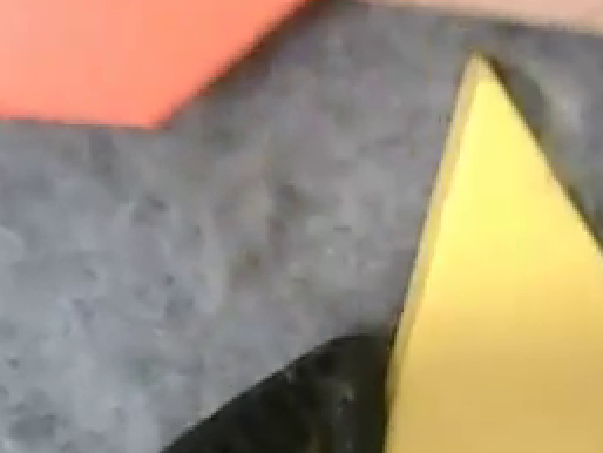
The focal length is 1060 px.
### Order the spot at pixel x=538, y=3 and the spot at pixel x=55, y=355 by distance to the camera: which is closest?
the spot at pixel x=538, y=3

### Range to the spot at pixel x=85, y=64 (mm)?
97 mm

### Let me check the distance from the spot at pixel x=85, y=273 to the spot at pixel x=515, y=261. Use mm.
46 mm

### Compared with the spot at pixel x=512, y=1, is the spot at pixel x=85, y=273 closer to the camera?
no

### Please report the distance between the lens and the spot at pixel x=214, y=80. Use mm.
107 mm

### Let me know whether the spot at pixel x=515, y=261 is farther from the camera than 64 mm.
yes

